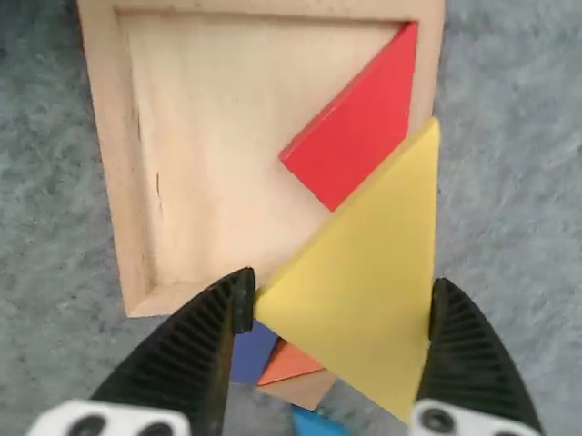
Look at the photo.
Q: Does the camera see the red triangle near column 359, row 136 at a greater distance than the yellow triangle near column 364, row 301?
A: Yes
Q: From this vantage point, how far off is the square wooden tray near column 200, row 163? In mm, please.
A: Approx. 159 mm
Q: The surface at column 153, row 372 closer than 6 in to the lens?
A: Yes
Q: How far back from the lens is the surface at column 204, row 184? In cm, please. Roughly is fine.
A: Approx. 16 cm
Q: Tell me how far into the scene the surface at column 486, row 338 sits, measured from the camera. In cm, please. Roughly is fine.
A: Approx. 10 cm
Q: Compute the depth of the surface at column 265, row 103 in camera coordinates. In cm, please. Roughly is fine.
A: Approx. 16 cm
